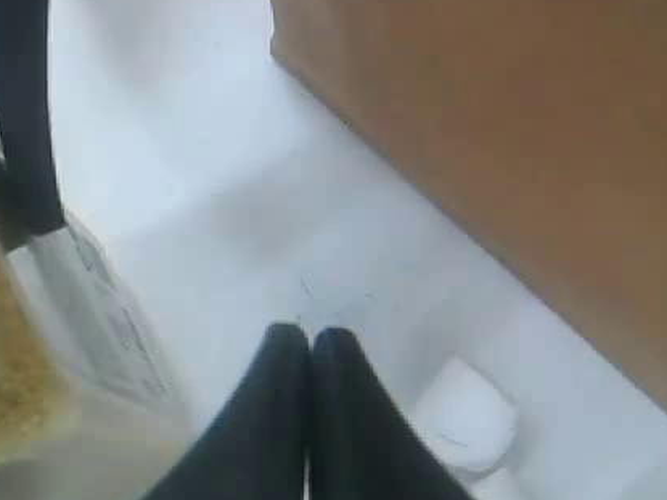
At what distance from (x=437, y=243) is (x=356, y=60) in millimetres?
72

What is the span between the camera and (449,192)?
9.57 inches

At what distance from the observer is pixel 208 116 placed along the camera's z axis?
0.28m

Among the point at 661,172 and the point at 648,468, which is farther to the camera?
the point at 648,468

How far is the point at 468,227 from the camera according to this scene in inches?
10.03

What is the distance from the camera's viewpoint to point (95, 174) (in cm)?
27.3

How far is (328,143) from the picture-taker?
27.4 cm

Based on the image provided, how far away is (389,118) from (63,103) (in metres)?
0.12

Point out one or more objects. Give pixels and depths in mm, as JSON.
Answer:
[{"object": "bag", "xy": [555, 65], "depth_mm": 146}]

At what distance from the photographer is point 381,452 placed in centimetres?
8.5

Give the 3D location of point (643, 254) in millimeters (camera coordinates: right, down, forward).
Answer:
(68, 1, 177)

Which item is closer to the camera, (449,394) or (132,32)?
(449,394)

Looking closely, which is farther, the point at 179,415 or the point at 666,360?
the point at 179,415

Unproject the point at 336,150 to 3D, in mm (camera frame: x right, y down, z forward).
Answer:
(1, -35, 274)

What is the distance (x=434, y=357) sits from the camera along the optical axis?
9.88 inches

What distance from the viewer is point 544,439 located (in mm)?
244

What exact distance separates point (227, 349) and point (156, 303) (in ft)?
0.09

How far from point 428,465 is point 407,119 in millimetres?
153
